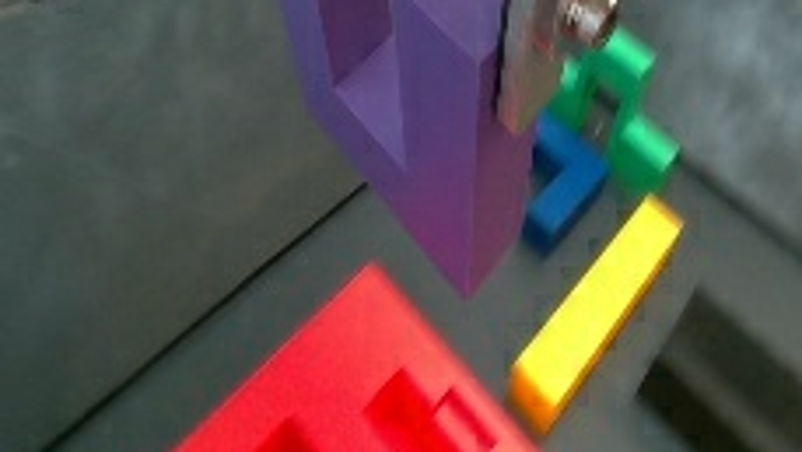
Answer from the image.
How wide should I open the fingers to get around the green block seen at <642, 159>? Approximately 0.061 meters.
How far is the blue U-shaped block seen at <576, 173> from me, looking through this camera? Approximately 0.534 meters.
